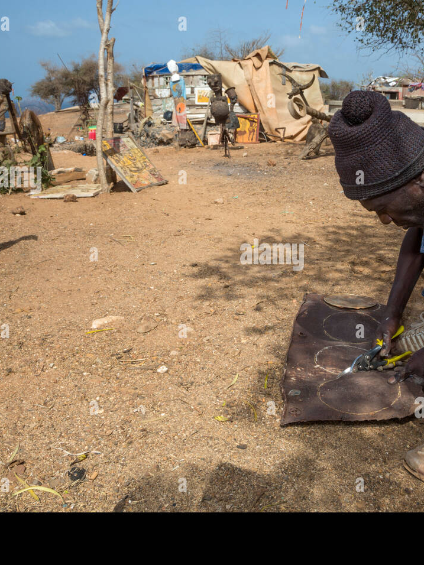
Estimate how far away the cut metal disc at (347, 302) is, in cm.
317.2
